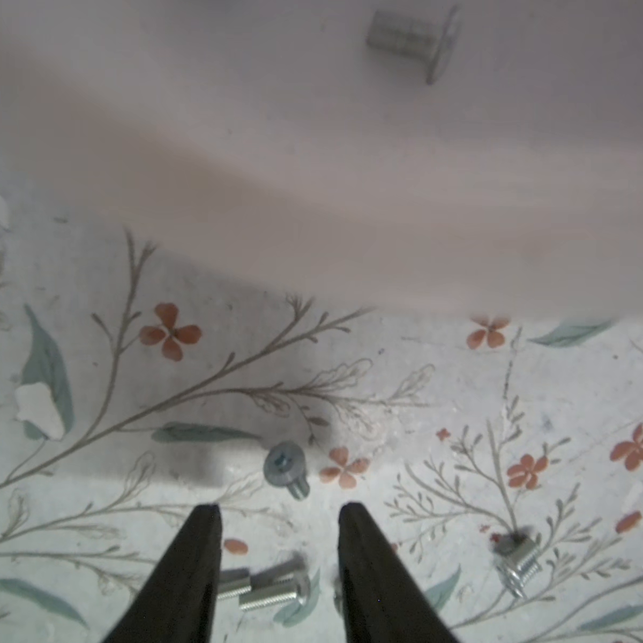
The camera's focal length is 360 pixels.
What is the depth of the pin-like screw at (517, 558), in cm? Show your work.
Actual span ≈ 1.8 cm
Edge pixels: (503, 583), (529, 538)
Span in pixels = √((529 − 503)² + (583 − 538)²) = 52 px
Distance from the camera = focal length × actual span / span in pixels = 360 × 1.8 / 52 = 12.5 cm
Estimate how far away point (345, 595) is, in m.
0.091
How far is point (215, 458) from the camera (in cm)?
10.0
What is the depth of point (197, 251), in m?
0.084
